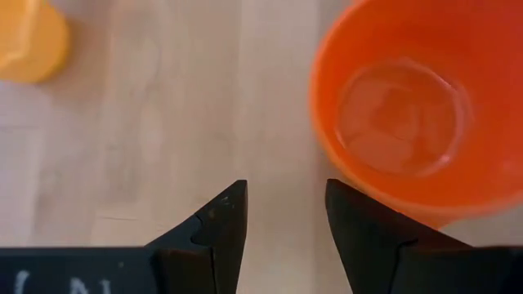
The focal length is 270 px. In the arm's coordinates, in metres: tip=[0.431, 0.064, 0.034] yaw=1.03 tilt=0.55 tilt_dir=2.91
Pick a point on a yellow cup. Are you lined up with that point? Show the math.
Yellow cup: at (29, 41)
Going straight down, the gripper lands at: (294, 195)
Gap right in the image ≈ -0.153 m
Gap up in the image ≈ 0.090 m
Image right, in the arm's axes = (cos(yaw), sin(yaw)) = (cos(1.03), sin(1.03)) = (0.515, 0.857)
Image up, in the arm's axes = (-sin(yaw), cos(yaw)) = (-0.857, 0.515)
Move = gap right × image right + gap up × image up = -0.153 × (0.515, 0.857) + 0.090 × (-0.857, 0.515) = (-0.156, -0.085) m
Goal = tip + move = (0.431, 0.064) + (-0.156, -0.085) = (0.275, -0.021) m
Length of the move = √((-0.156)² + (-0.085)²) = 0.178 m
Lined up (within 0.02 m)? 0.178 ≥ 0.02, so no
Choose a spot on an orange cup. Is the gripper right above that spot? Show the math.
Orange cup: at (409, 115)
Going straight down, the gripper lands at: (294, 195)
Gap right in the image ≈ 0.058 m
Gap up in the image ≈ 0.039 m
Image right, in the arm's axes = (cos(yaw), sin(yaw)) = (cos(1.03), sin(1.03)) = (0.515, 0.857)
Image up, in the arm's axes = (-sin(yaw), cos(yaw)) = (-0.857, 0.515)
Move = gap right × image right + gap up × image up = 0.058 × (0.515, 0.857) + 0.039 × (-0.857, 0.515) = (-0.004, 0.070) m
Goal = tip + move = (0.431, 0.064) + (-0.004, 0.070) = (0.427, 0.134) m
Length of the move = √((-0.004)² + 0.070²) = 0.070 m
Lined up (within 0.02 m)? 0.070 ≥ 0.02, so no
